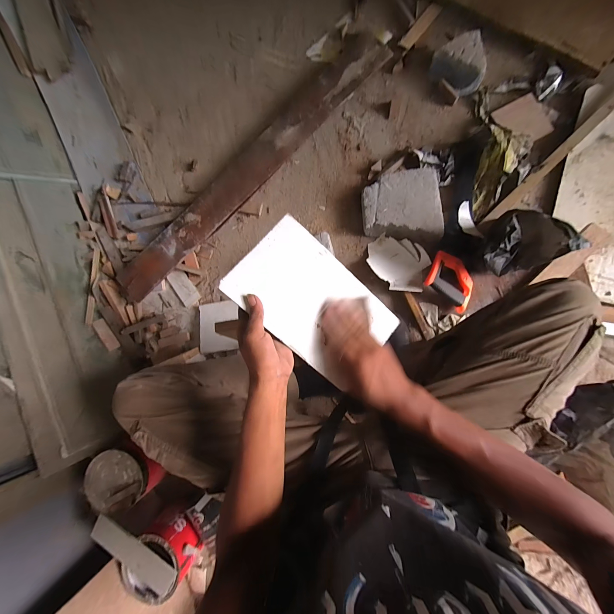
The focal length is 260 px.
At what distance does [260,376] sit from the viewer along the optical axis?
0.342m

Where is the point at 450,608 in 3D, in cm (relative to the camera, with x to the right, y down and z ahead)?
(10.9, 22.9, 19.9)

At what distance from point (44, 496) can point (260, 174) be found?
1000mm

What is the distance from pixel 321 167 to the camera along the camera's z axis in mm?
813

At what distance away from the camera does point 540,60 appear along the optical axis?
735 mm

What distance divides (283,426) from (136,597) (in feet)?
2.293

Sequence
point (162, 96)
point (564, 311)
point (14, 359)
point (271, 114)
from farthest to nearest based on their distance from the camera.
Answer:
point (162, 96) > point (271, 114) > point (14, 359) > point (564, 311)

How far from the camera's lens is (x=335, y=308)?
393mm

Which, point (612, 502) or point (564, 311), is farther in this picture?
point (612, 502)

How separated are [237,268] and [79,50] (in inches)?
52.64

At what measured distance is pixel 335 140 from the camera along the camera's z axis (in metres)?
0.809

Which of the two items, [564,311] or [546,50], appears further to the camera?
[546,50]

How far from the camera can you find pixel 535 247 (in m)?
0.646

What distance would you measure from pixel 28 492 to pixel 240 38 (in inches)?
56.33

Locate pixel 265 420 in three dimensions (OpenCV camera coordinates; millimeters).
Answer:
(-54, 149, 343)

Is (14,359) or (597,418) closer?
(597,418)

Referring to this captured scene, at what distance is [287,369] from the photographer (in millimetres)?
370

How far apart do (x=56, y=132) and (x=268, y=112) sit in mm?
799

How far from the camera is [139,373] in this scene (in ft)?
1.608

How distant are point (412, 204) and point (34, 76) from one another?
4.788 ft

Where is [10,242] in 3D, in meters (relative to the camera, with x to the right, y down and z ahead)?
(-0.862, -0.188, 0.762)

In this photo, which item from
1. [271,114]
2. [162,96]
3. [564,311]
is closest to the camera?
[564,311]

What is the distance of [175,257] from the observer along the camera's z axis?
79.9 cm
